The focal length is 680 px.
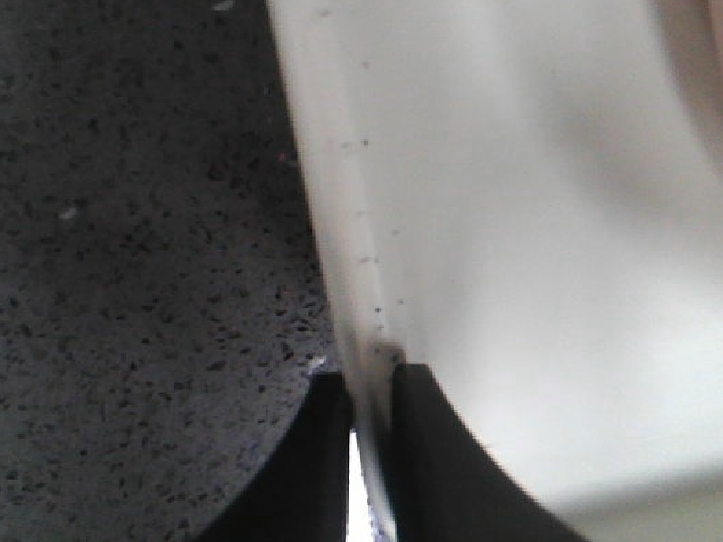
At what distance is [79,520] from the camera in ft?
0.56

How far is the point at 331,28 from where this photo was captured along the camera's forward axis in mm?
145

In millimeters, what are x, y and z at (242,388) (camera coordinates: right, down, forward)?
(-29, 29, 169)

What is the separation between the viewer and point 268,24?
15.6 centimetres

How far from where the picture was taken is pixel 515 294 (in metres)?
0.16

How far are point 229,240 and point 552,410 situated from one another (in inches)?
3.44

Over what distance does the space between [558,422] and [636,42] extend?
0.09 meters

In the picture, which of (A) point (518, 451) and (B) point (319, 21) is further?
(A) point (518, 451)

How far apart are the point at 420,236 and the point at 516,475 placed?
0.207 ft

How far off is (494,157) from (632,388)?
6.6cm

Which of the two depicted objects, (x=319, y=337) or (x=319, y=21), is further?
(x=319, y=337)

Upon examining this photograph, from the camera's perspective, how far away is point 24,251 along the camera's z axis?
0.16 m

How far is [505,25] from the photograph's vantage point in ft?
0.48

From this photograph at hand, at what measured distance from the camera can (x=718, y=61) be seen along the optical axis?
15.3cm

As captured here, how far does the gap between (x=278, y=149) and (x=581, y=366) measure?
89 mm

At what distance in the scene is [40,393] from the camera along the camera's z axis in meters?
0.17

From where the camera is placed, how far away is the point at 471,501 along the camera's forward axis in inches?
3.05

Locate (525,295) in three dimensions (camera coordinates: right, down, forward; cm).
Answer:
(3.8, 0.6, 15.9)

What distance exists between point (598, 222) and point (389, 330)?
5.4 cm

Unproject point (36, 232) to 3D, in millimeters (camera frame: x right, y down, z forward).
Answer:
(-76, -9, 160)
